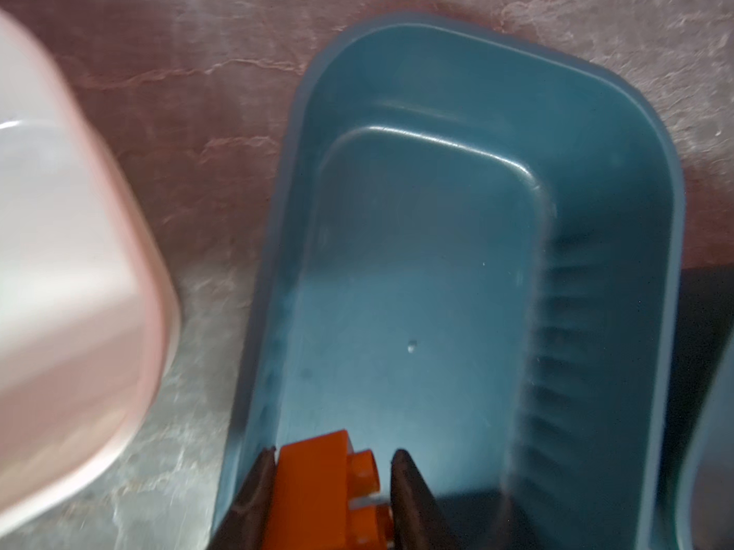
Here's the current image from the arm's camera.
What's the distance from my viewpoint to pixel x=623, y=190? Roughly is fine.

0.17 m

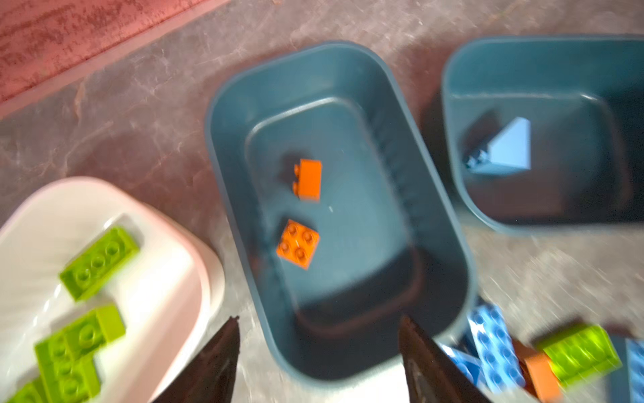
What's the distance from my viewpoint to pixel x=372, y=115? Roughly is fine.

0.24 m

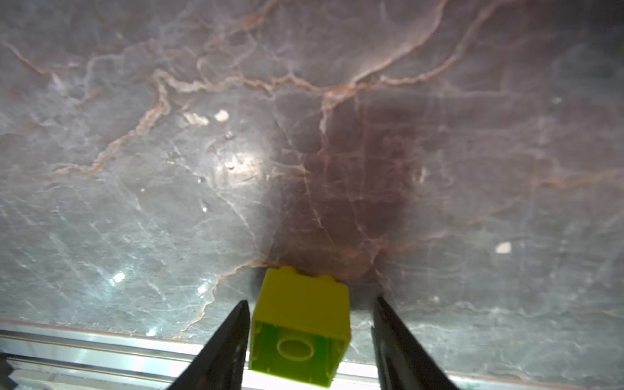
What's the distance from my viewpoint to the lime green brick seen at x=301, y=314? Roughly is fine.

0.07 m

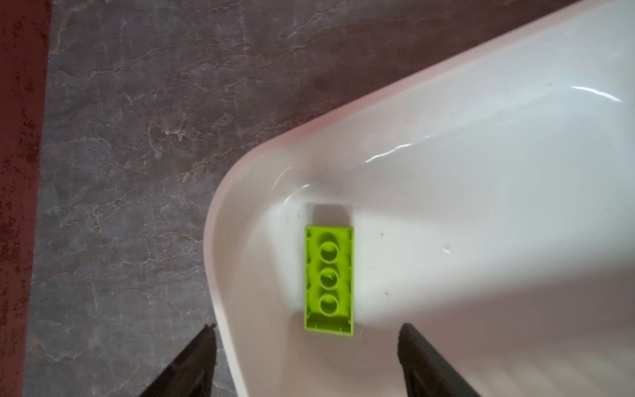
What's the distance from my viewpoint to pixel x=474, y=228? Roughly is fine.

0.15 m

